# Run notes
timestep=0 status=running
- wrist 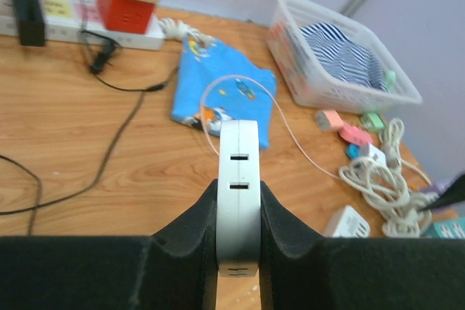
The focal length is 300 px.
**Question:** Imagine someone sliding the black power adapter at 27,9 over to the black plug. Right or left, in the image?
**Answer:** Right.

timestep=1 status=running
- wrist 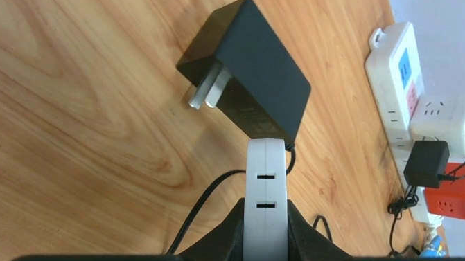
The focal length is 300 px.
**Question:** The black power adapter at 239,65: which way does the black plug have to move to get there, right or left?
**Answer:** Left.

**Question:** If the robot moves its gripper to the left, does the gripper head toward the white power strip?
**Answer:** No.

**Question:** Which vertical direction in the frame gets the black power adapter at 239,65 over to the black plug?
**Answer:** Down.

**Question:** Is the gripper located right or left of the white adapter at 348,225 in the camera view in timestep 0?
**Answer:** Left.

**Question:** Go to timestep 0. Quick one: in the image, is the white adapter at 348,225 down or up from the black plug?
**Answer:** Down.

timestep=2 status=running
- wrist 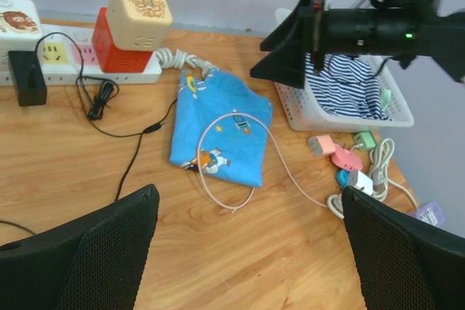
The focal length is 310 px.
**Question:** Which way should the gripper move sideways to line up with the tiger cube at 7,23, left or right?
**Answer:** Left.

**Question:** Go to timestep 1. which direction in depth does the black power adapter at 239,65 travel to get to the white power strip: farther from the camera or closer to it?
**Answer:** Farther.

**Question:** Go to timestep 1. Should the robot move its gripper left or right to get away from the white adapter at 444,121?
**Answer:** Left.

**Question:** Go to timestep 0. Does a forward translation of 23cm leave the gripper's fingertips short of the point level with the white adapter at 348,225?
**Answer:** No.

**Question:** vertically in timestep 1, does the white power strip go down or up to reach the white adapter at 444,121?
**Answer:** Down.

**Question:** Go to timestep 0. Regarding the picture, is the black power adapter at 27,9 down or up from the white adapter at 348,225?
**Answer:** Up.

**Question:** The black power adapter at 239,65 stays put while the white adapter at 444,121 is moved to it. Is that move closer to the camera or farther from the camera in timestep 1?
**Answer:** Closer.

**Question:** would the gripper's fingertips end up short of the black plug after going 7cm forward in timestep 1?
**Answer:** Yes.

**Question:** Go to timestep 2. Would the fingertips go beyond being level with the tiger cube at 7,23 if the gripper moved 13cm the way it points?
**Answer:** No.

